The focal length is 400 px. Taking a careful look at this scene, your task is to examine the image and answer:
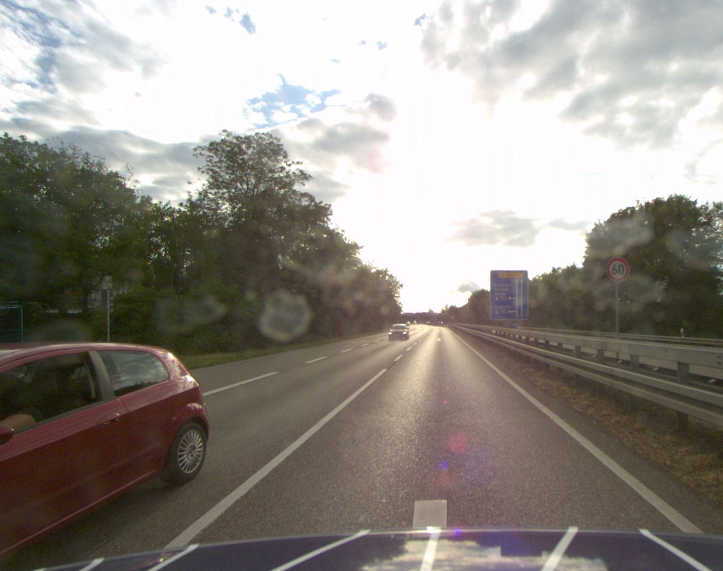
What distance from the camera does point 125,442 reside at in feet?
11.7

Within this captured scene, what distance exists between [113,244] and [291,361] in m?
28.9

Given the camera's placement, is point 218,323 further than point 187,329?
Yes

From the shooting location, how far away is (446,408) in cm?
736

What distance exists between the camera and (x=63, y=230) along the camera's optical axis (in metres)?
33.2

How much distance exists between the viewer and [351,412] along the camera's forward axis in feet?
25.0

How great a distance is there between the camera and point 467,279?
25.7m

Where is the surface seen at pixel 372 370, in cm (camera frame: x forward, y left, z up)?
(1409, -48, -299)

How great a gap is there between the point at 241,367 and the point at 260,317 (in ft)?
39.4

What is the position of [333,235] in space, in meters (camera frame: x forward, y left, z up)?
(44.26, 2.47, 5.09)

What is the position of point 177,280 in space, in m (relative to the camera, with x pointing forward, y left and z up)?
(53.95, 21.18, 0.28)

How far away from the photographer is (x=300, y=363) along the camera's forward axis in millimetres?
18003

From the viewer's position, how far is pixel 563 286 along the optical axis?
5410cm

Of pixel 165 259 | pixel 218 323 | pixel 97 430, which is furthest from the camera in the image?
pixel 165 259

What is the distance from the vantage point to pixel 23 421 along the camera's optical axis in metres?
3.32

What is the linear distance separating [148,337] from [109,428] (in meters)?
19.5

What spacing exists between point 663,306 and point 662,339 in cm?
646

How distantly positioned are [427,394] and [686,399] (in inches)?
222

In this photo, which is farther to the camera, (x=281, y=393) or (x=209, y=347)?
(x=209, y=347)

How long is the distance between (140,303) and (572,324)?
1803 inches

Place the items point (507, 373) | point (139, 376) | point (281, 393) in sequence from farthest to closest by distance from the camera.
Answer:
point (507, 373), point (281, 393), point (139, 376)

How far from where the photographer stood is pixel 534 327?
61591mm
